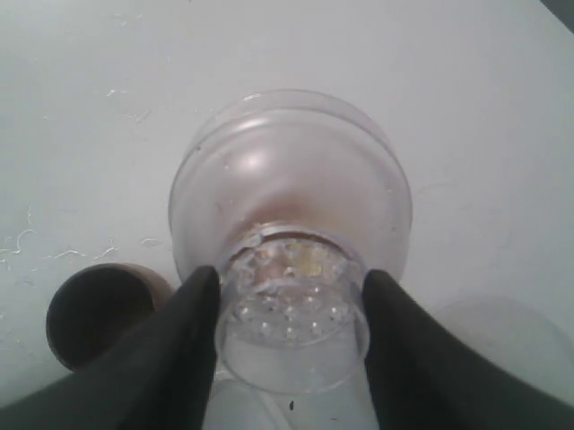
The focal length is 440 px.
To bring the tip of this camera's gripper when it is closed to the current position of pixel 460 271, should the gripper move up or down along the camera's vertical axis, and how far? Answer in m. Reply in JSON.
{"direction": "down", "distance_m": 0.028}

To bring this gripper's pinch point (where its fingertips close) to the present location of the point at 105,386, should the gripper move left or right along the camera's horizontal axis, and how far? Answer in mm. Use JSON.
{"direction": "left", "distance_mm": 29}

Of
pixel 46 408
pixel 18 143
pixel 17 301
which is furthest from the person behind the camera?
pixel 18 143

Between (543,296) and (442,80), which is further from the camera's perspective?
(442,80)

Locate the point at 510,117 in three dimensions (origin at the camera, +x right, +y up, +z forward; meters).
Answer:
(0.203, 0.071, 0.403)

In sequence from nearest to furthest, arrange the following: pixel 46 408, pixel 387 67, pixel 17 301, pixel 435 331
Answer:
pixel 46 408, pixel 435 331, pixel 17 301, pixel 387 67

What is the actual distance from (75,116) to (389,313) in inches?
13.98

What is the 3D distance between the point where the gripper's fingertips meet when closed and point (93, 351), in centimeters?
20.1

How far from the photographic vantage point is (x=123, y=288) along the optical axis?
27.8cm

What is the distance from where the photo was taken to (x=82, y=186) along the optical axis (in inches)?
14.09

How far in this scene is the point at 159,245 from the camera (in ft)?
1.145

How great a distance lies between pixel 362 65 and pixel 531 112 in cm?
15.9

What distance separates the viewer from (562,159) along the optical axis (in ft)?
1.297

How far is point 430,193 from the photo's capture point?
377 mm

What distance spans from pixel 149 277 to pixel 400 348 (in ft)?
0.728

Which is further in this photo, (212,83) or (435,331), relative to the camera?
(212,83)

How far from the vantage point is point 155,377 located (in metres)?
0.071

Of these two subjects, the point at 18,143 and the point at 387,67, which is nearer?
the point at 18,143

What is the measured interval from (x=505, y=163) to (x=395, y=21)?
16.7 centimetres

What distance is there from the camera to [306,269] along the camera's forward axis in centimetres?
11.2

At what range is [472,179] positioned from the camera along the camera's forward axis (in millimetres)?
383

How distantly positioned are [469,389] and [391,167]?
31.7 centimetres

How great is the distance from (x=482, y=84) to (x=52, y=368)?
1.398ft

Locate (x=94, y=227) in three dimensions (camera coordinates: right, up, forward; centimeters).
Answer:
(-15.0, -2.5, 34.9)

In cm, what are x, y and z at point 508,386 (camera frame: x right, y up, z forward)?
(3.4, -2.9, 6.9)

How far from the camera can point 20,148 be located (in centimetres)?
36.4

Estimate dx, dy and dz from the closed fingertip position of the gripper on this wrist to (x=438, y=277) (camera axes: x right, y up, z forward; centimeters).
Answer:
(12.2, -3.2, 24.0)
